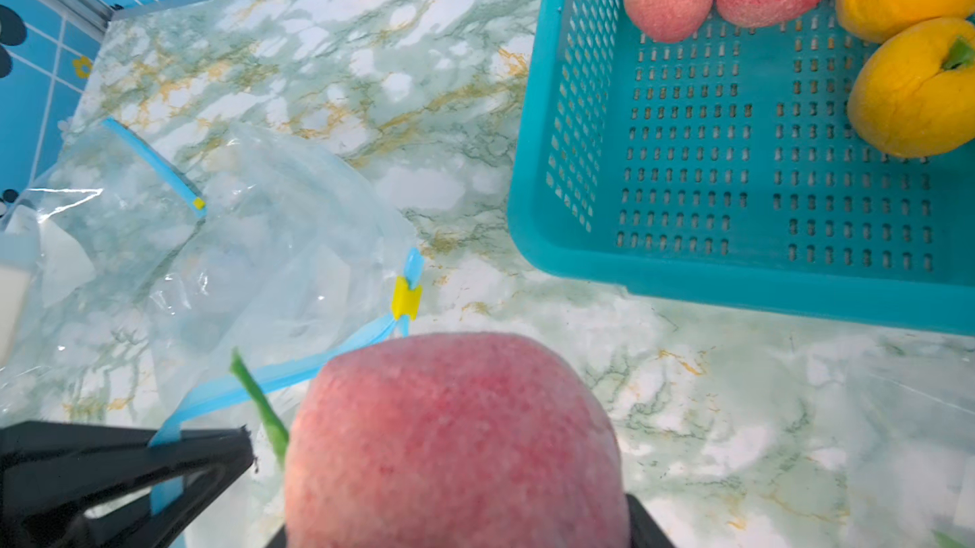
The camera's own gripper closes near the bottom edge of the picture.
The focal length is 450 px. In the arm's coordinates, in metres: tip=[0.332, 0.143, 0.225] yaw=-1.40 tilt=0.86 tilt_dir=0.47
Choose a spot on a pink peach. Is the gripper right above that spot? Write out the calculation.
Pink peach: at (455, 485)
Spot straight below the gripper: (452, 523)
Gap right in the image ≈ 0.012 m
Gap up in the image ≈ 0.010 m
Image right, in the arm's axes = (cos(yaw), sin(yaw)) = (cos(-1.40), sin(-1.40)) = (0.170, -0.985)
Image up, in the arm's axes = (-sin(yaw), cos(yaw)) = (0.985, 0.170)
Move = gap right × image right + gap up × image up = 0.012 × (0.170, -0.985) + 0.010 × (0.985, 0.170) = (0.012, -0.010) m
Target = tip + move = (0.332, 0.143) + (0.012, -0.010) = (0.344, 0.133) m
Length of the move = √(0.012² + (-0.010)²) = 0.016 m
Lined up (within 0.02 m)? 0.016 < 0.02, so yes
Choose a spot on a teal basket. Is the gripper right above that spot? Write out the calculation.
Teal basket: at (688, 290)
Spot straight below the gripper: (452, 523)
Gap right in the image ≈ 0.069 m
Gap up in the image ≈ 0.073 m
Image right, in the arm's axes = (cos(yaw), sin(yaw)) = (cos(-1.40), sin(-1.40)) = (0.170, -0.985)
Image up, in the arm's axes = (-sin(yaw), cos(yaw)) = (0.985, 0.170)
Move = gap right × image right + gap up × image up = 0.069 × (0.170, -0.985) + 0.073 × (0.985, 0.170) = (0.084, -0.056) m
Target = tip + move = (0.332, 0.143) + (0.084, -0.056) = (0.416, 0.087) m
Length of the move = √(0.084² + (-0.056)²) = 0.101 m
Lined up (within 0.02 m)? 0.101 ≥ 0.02, so no
